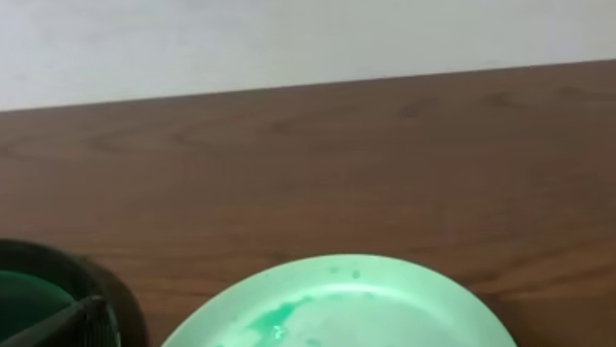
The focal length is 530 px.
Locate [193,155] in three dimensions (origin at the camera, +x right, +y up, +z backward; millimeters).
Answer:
(-109, 18, -528)

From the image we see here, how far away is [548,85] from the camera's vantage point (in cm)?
53.4

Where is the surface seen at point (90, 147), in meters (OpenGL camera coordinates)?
(-0.226, 0.028, -0.582)

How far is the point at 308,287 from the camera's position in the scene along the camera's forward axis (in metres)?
0.324

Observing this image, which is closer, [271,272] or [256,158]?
[271,272]

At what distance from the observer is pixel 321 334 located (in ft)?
0.991

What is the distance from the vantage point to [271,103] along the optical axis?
605mm

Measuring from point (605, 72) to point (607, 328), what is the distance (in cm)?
36.3

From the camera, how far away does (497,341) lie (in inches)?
10.35

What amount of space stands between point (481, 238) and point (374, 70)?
0.997 feet

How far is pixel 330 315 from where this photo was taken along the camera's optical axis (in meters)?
0.311

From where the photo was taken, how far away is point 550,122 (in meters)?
0.473

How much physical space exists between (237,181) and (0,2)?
374 mm

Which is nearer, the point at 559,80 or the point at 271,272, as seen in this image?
the point at 271,272

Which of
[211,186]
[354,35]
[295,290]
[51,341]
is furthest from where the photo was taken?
[354,35]

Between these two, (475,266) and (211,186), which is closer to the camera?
(475,266)

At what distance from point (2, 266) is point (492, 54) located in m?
0.505

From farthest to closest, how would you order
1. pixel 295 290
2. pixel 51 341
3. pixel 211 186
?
1. pixel 211 186
2. pixel 295 290
3. pixel 51 341

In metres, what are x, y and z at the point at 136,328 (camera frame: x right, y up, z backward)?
(-0.105, -0.096, -0.347)

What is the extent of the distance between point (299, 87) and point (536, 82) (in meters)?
0.271

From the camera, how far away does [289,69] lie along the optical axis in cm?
62.1

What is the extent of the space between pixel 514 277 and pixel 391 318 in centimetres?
8.6

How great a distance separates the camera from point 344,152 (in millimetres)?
488
